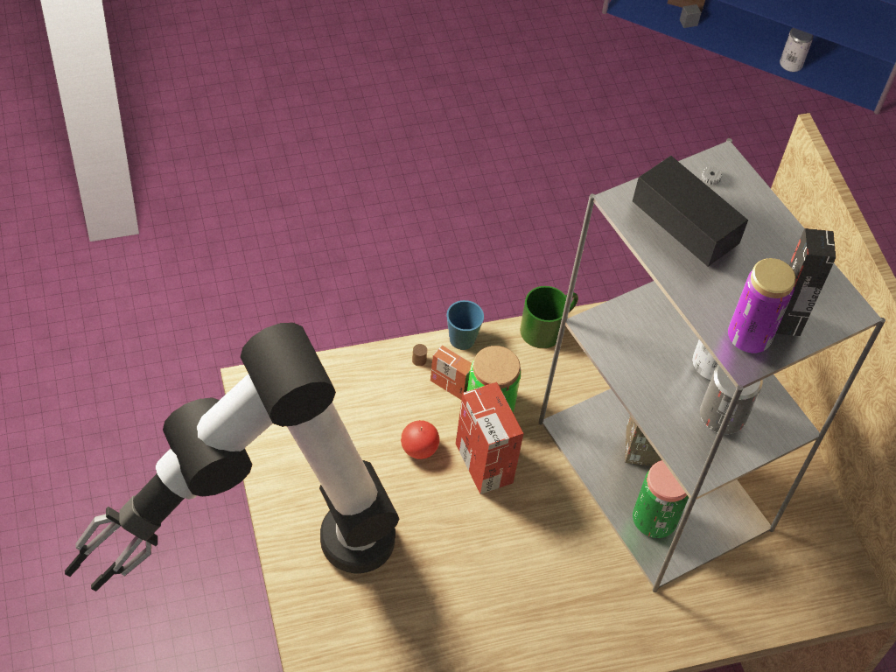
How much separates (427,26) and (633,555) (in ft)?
7.222

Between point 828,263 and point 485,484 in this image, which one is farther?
point 485,484

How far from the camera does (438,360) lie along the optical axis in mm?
2677

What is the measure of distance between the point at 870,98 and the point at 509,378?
2138mm

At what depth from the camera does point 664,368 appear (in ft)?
7.903

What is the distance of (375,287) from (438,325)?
19.2 centimetres

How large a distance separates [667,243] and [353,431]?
2.522 ft

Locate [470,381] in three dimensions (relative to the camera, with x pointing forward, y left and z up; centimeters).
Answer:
(264.3, -3.9, -8.0)

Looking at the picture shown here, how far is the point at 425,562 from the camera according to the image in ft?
8.338

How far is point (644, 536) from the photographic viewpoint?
2588 mm

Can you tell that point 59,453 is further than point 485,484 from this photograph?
Yes

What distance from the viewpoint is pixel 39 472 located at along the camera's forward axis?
11.295ft

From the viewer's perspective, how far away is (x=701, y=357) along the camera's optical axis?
2.373 meters

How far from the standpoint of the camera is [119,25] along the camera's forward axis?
4.254 meters

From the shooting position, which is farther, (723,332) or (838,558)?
(838,558)

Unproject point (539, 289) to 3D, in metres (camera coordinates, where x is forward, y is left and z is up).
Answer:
(2.778, -0.167, 0.086)

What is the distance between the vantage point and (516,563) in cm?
255.1
